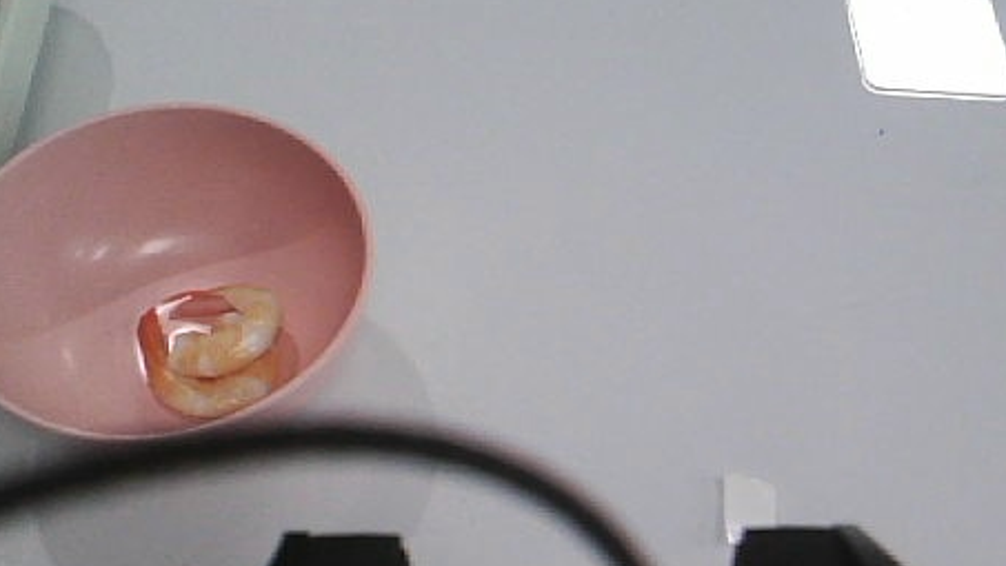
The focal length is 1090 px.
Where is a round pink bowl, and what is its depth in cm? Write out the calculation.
Pixel: (138, 207)
Edge pixels: (122, 111), (186, 431)
Span in the image = √((186 − 122)² + (431 − 111)²) = 326 px
Physical span ≈ 11.5 cm
Depth = focal length × physical span ÷ span in the image = 1090 × 11.5 ÷ 326 = 38.5 cm
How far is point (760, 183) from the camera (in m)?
0.477
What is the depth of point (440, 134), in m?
0.476
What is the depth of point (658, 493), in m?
0.391
